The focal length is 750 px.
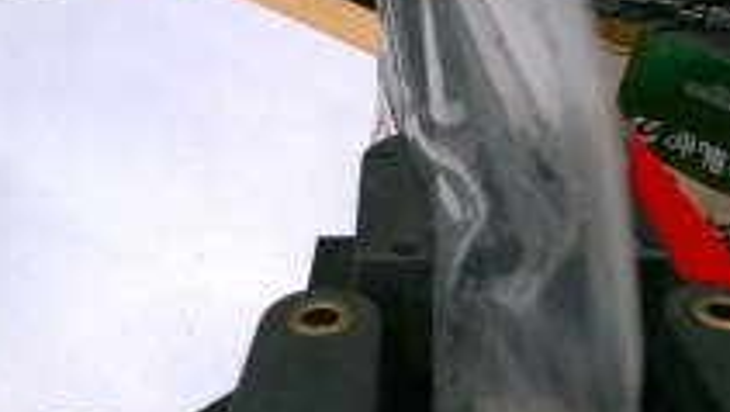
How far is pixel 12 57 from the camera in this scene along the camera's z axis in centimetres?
59.0

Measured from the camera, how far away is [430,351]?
0.089 m

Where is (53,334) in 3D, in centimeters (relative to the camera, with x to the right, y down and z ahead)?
(-15.5, 6.3, 39.3)

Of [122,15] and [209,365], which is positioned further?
[122,15]

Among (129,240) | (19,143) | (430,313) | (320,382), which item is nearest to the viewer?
(320,382)

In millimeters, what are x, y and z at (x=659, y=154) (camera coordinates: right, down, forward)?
(109, -19, 272)

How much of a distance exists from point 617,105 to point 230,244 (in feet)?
0.785

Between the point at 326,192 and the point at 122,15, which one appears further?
the point at 122,15

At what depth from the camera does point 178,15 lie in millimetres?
629

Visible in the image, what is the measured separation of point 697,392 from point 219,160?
43.7 centimetres

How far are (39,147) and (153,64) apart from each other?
111mm

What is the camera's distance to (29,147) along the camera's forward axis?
50.6cm

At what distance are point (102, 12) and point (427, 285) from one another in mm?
620

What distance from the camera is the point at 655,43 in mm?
251

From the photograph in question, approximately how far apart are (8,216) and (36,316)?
0.281 feet

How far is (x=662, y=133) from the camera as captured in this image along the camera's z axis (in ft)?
0.873

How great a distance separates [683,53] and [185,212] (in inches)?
11.91

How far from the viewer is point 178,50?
1.922ft

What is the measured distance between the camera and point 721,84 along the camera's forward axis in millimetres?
240

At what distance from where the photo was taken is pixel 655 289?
85 millimetres

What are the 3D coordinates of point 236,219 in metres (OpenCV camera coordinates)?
(-0.074, 0.007, 0.446)

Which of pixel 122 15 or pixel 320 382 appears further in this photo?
pixel 122 15

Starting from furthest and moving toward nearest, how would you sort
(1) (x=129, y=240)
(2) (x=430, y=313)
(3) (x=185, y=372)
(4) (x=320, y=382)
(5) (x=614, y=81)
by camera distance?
(1) (x=129, y=240) → (3) (x=185, y=372) → (5) (x=614, y=81) → (2) (x=430, y=313) → (4) (x=320, y=382)
